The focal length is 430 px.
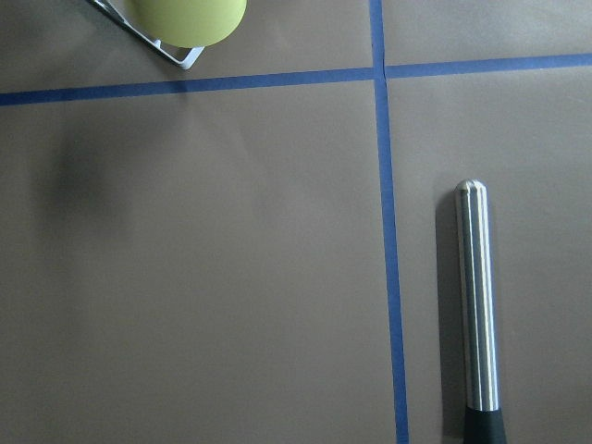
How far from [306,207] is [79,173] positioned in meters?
0.18

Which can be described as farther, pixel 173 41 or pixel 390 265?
pixel 390 265

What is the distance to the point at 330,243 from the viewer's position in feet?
1.12

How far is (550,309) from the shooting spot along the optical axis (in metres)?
0.34

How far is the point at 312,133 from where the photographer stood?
34.0 centimetres

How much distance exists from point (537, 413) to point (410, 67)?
0.29 metres

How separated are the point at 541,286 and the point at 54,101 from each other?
413mm

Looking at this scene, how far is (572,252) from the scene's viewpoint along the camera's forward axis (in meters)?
0.34

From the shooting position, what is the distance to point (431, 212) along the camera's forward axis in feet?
1.12

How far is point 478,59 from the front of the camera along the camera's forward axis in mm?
339

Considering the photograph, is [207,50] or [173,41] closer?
[173,41]

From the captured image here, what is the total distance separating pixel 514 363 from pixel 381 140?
8.14 inches

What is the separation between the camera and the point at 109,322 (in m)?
0.34

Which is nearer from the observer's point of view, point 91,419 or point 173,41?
point 173,41

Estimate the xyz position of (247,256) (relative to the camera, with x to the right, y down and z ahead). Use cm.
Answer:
(-3.9, 2.6, 34.1)

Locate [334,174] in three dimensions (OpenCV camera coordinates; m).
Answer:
(0.030, -0.040, 0.340)

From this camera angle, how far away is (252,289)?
34.1 cm

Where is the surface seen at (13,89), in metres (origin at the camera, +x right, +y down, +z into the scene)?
(-0.225, -0.108, 0.340)

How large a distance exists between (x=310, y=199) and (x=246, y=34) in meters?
0.14

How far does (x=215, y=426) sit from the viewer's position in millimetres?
342

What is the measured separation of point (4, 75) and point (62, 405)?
0.878 feet
